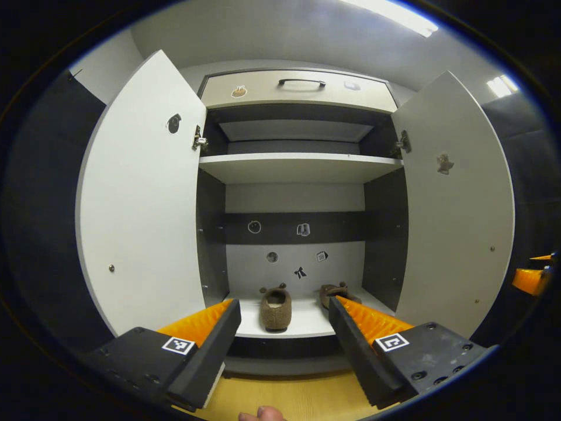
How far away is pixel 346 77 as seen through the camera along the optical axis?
1.266 feet

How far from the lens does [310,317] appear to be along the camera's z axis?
1.385 feet

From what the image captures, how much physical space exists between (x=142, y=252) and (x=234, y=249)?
17.23 inches

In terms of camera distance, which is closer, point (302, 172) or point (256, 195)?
point (302, 172)

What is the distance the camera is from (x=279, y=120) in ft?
1.625

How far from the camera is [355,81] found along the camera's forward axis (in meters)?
0.386

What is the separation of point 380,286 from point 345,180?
40.5 cm

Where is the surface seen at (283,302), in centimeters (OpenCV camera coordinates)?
(0.9, 29.7, 47.6)

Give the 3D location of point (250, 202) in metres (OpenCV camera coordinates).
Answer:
(-0.103, -0.031, 0.629)

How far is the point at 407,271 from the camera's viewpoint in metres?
0.335

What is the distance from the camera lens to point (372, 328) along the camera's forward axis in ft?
0.267

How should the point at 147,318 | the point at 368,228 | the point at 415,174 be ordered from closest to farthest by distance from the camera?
the point at 147,318
the point at 415,174
the point at 368,228

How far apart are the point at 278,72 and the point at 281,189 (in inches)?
17.25

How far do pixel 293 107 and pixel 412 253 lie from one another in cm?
48.8

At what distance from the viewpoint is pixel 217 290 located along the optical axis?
19.34 inches

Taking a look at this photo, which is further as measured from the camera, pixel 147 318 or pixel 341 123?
pixel 341 123

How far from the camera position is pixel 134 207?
0.592ft

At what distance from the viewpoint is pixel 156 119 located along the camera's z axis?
0.202 meters

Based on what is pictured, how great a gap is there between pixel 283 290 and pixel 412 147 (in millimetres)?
546

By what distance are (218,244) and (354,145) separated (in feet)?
2.100

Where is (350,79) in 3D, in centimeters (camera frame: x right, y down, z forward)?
(20.2, -43.6, 38.6)

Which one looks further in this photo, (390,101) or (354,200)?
(354,200)

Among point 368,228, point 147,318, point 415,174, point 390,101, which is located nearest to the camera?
point 147,318
